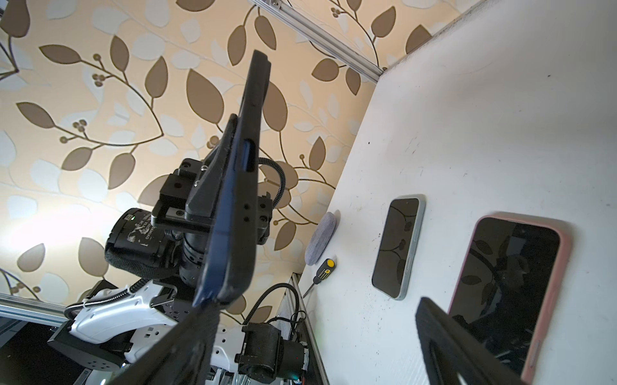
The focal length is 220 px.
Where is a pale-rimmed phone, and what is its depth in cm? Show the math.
Position in the image: (398, 243)
Edge pixels: (387, 294), (407, 196)
Size in pixels = √((407 - 387)² + (294 - 196)²) = 100 px
Physical size ≈ 15.0 cm
Distance from the camera = focal length · physical size / size in pixels = 220 · 15.0 / 100 = 33.0 cm
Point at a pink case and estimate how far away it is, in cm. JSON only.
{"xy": [508, 290], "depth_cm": 19.9}
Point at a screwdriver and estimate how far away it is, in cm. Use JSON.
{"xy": [322, 271], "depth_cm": 52.2}
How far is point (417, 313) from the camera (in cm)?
9.3
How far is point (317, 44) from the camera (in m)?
0.716
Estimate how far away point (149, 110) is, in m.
0.613
